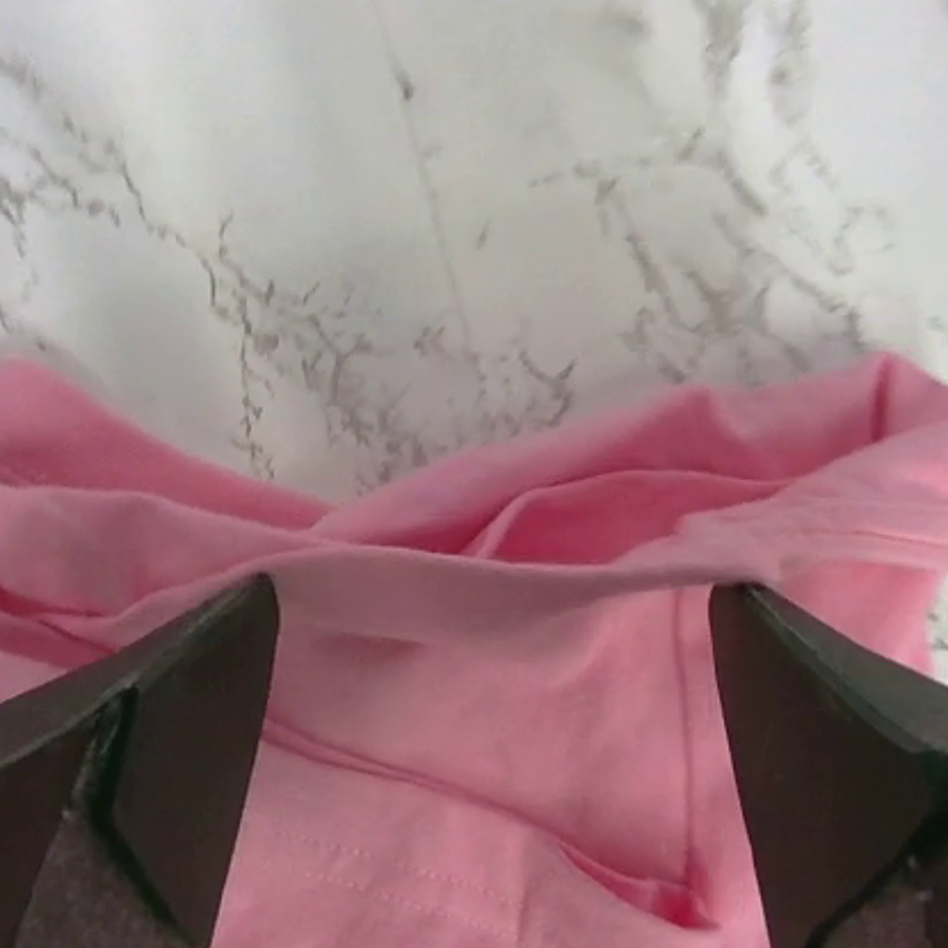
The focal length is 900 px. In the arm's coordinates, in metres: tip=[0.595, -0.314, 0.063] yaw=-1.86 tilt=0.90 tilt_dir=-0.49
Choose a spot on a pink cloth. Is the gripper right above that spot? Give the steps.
Pink cloth: pixel (494, 834)
Going straight down, the gripper lands at: (487, 594)
Offset right in the image ≈ 0.005 m
Offset up in the image ≈ -0.049 m
Image right, in the arm's axes = (cos(yaw), sin(yaw)) = (cos(-1.86), sin(-1.86)) = (-0.285, -0.958)
Image up, in the arm's axes = (-sin(yaw), cos(yaw)) = (0.958, -0.285)
Move = offset right × image right + offset up × image up = 0.005 × (-0.285, -0.958) + (-0.049) × (0.958, -0.285) = (-0.048, 0.009) m
Target = tip + move = (0.595, -0.314) + (-0.048, 0.009) = (0.547, -0.305) m
Length of the move = √((-0.048)² + 0.009²) = 0.049 m
Lined up (within 0.02 m)? 0.049 ≥ 0.02, so no
